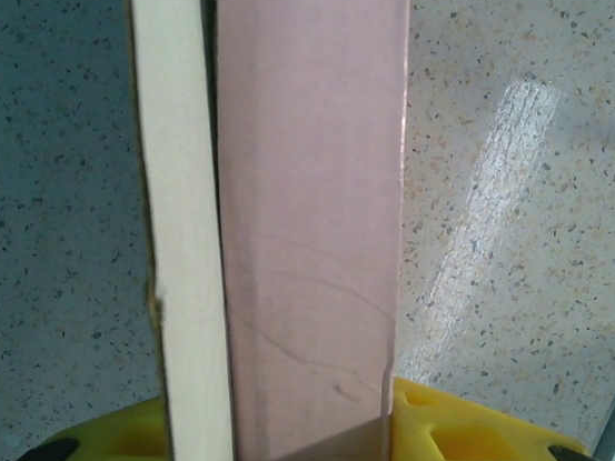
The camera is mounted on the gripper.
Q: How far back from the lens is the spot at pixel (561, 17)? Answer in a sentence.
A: The camera sees the spot at pixel (561, 17) at a depth of 19 centimetres.
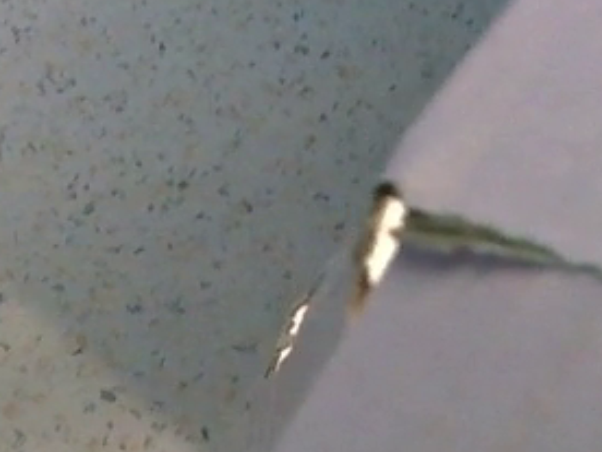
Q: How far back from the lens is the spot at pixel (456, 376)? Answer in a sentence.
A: The camera sees the spot at pixel (456, 376) at a depth of 5 centimetres.
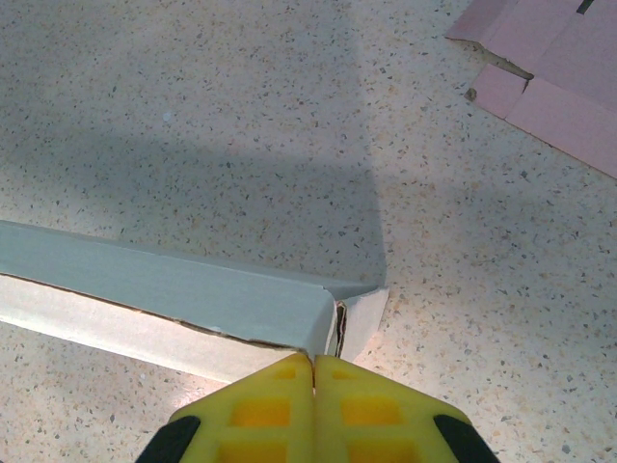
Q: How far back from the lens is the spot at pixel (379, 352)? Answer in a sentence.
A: The camera sees the spot at pixel (379, 352) at a depth of 22 centimetres.
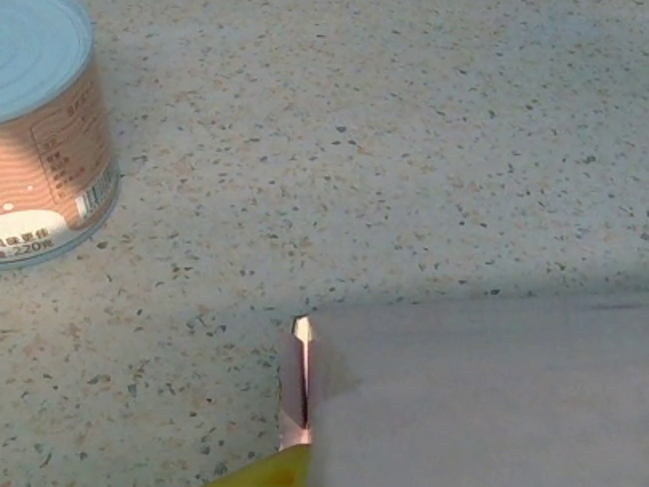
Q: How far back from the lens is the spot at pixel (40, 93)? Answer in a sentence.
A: The camera sees the spot at pixel (40, 93) at a depth of 17 centimetres.
